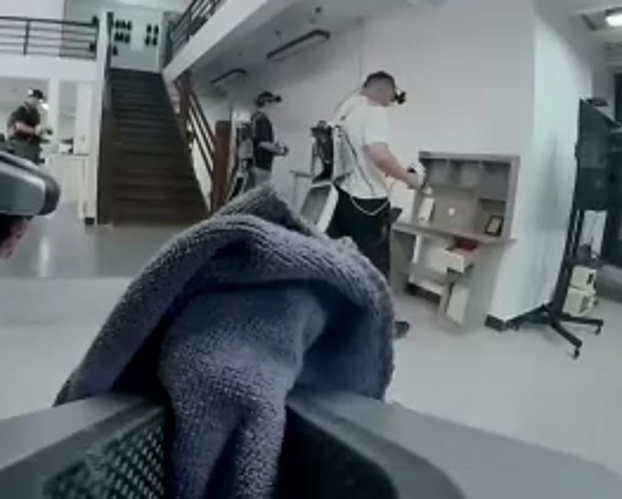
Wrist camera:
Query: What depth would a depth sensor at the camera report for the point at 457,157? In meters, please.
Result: 2.95
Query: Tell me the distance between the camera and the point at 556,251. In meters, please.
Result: 3.15
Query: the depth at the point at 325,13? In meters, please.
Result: 3.69
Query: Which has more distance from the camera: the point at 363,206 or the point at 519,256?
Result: point at 519,256
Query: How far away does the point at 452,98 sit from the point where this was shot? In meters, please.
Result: 3.01
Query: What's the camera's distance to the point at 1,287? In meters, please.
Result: 1.71
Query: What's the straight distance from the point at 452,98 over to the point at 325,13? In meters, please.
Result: 1.88
